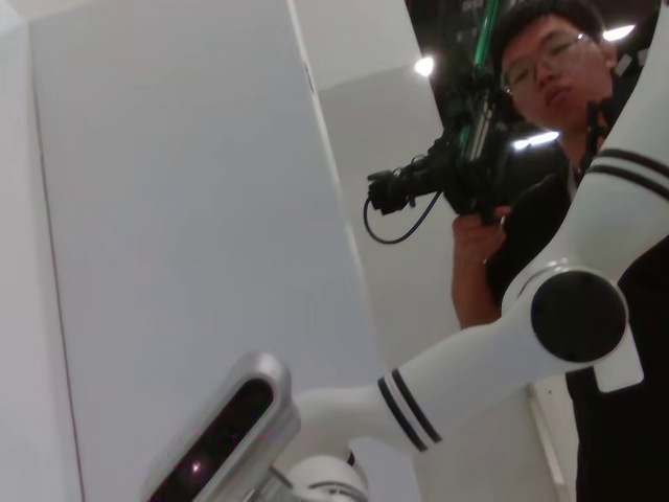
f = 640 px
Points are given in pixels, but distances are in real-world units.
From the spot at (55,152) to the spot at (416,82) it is 138.6 centimeters.
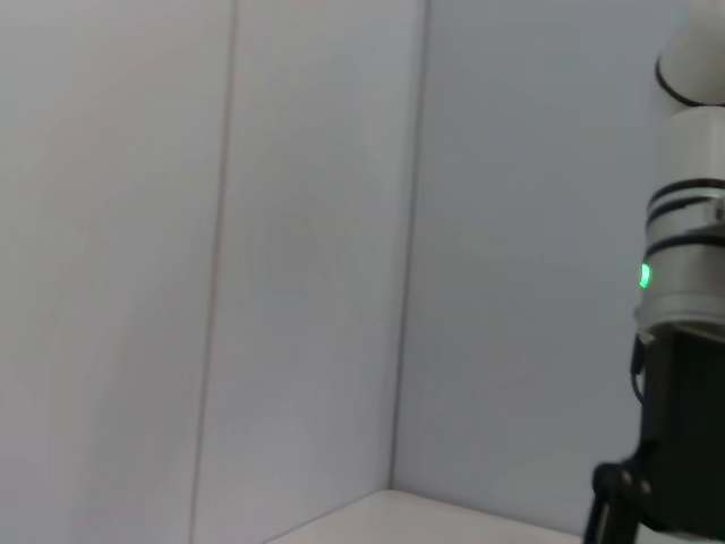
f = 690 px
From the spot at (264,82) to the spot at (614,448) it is 55.2 centimeters.
